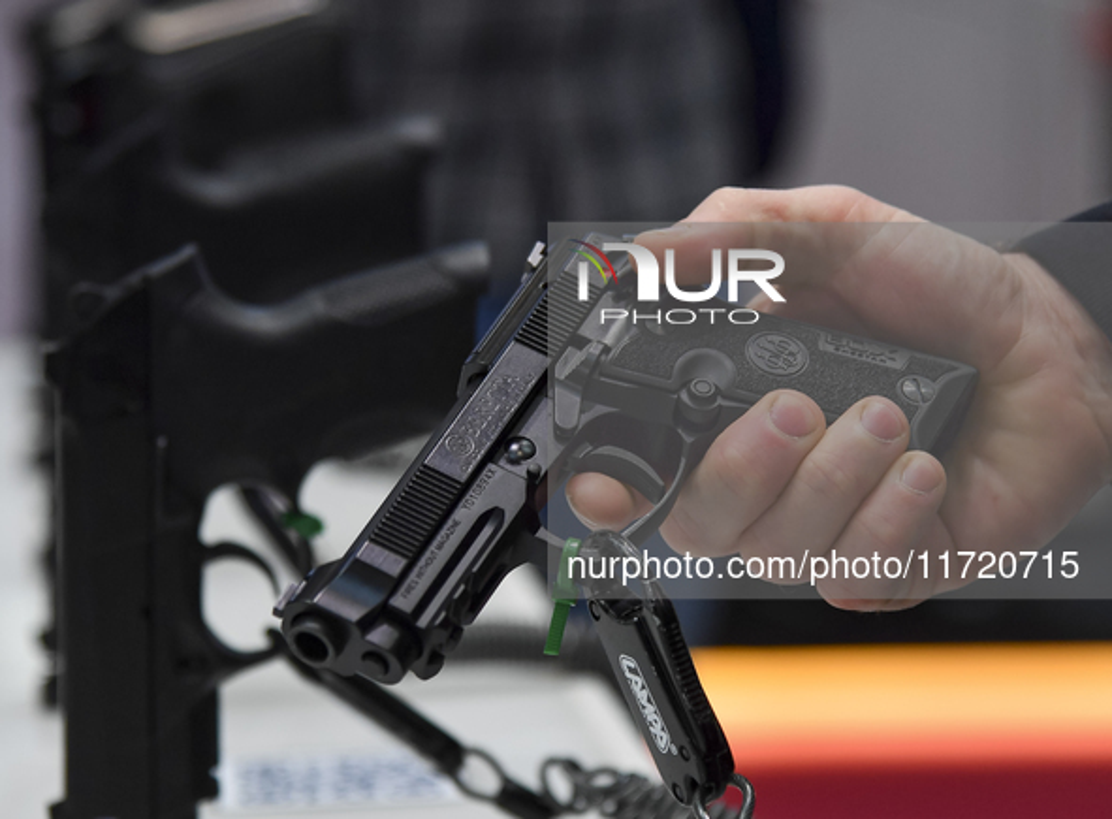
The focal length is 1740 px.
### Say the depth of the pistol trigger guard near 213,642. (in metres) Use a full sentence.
The distance between the lens and the pistol trigger guard near 213,642 is 0.632 metres.

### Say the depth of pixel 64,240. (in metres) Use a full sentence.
The distance between the lens and pixel 64,240 is 0.820 metres.

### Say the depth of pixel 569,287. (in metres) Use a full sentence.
The distance between the lens and pixel 569,287 is 0.490 metres.

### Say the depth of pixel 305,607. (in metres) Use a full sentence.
The distance between the lens and pixel 305,607 is 0.456 metres.

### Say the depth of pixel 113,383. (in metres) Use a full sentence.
The distance between the lens and pixel 113,383 is 0.608 metres.

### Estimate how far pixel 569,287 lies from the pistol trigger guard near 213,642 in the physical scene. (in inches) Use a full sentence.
The vector from the pistol trigger guard near 213,642 to pixel 569,287 has a length of 8.9 inches.

